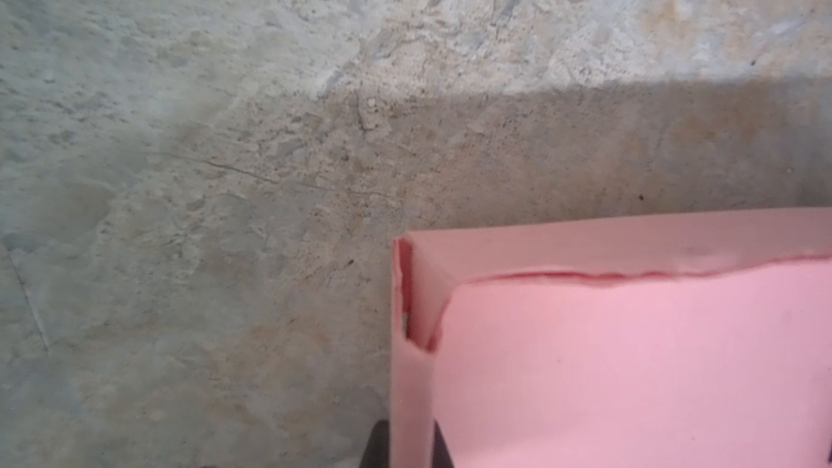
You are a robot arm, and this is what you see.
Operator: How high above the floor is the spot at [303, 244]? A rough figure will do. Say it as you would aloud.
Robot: Zero centimetres.
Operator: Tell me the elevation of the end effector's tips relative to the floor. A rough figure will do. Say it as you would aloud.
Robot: Two centimetres.
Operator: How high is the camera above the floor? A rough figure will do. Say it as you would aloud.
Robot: Ten centimetres.
